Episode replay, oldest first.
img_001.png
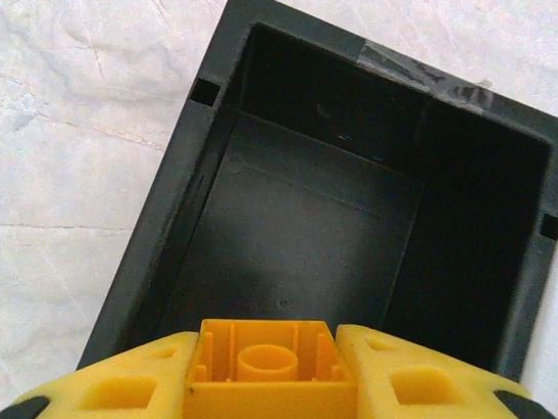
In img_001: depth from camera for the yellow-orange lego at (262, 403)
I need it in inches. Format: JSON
{"estimate_in": 2.9}

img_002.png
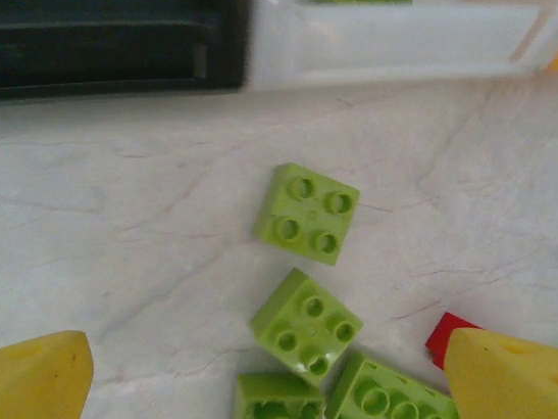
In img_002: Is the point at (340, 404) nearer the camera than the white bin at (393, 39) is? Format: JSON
{"estimate": false}

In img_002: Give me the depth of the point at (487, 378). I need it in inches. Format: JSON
{"estimate_in": 3.1}

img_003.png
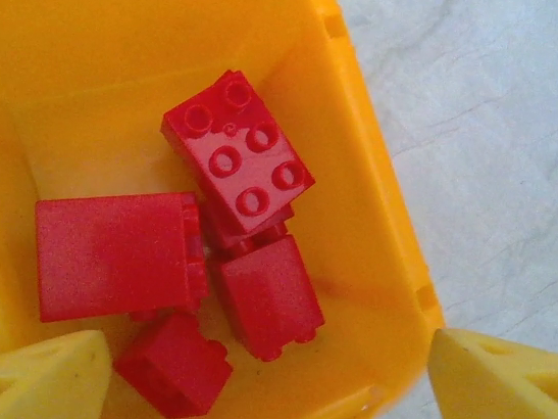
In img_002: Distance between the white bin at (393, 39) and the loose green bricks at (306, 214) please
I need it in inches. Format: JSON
{"estimate_in": 2.7}

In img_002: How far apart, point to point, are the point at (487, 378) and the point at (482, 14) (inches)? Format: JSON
{"estimate_in": 4.7}

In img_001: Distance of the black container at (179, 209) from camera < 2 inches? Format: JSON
{"estimate": false}

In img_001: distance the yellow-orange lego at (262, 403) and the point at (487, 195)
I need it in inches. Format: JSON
{"estimate_in": 4.6}

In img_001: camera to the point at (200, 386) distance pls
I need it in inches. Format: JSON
{"estimate_in": 2.7}

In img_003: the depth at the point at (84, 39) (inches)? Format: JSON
{"estimate_in": 4.6}

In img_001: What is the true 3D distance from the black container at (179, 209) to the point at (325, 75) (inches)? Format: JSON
{"estimate_in": 2.6}

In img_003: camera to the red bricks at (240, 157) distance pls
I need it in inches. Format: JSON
{"estimate_in": 5.1}

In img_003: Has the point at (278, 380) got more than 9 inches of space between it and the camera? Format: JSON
{"estimate": false}

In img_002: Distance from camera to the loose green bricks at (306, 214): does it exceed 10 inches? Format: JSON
{"estimate": false}

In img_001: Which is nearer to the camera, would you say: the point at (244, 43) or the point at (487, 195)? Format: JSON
{"estimate": "point at (244, 43)"}

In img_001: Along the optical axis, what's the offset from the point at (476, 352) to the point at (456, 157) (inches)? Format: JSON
{"estimate_in": 1.2}

